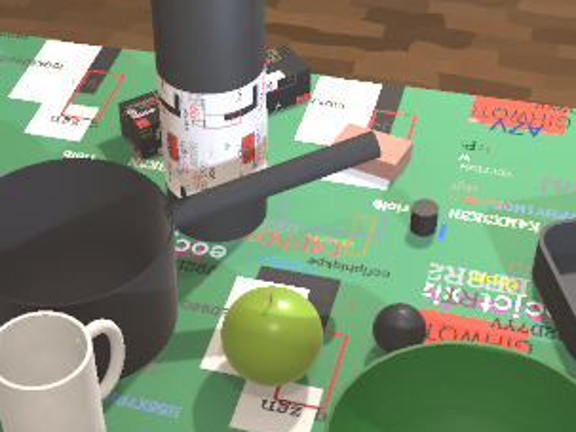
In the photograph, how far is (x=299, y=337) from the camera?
898 millimetres

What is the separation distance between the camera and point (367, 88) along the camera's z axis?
1227mm

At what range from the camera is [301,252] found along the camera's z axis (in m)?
1.051

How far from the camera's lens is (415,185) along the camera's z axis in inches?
43.94

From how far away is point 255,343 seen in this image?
2.931 ft

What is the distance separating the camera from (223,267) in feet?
3.401

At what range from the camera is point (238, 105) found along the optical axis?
0.973m

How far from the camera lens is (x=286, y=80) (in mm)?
1183

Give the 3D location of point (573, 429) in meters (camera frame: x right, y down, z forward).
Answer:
(0.195, 0.147, 0.870)

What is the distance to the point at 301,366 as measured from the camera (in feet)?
2.973
